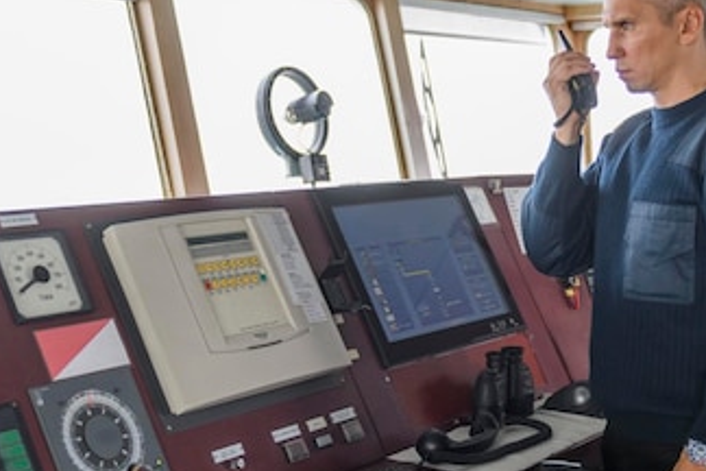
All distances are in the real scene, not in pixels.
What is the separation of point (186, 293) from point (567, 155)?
0.92 meters

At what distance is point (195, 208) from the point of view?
2217mm

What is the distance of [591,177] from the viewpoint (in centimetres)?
253

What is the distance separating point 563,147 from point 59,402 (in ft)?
4.04

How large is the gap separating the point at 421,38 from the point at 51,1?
2558mm

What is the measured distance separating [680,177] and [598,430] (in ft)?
1.91

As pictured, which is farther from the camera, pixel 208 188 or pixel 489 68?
pixel 489 68

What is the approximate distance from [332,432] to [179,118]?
2.91 meters

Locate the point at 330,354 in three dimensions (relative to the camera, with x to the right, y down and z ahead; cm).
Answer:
(-5, 24, 221)

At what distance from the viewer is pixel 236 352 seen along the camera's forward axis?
2037mm

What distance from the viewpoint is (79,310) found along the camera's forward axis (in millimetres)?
1919

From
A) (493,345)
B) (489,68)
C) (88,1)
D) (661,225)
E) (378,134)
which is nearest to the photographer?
(661,225)

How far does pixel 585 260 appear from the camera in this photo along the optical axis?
2573 mm

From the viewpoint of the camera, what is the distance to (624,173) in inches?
93.8

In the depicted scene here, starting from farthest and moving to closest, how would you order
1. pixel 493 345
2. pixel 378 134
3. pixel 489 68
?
pixel 489 68, pixel 378 134, pixel 493 345

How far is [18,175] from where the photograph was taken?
4.88 metres

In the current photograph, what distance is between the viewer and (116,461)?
5.96 ft

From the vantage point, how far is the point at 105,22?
4.85 m

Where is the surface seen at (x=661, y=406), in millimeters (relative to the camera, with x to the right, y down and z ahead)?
(635, 351, 2248)

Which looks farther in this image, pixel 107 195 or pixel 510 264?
pixel 107 195

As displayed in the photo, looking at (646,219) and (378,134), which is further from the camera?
(378,134)

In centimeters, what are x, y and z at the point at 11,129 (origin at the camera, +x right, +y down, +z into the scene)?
(-144, -44, 487)

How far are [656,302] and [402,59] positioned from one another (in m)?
4.06
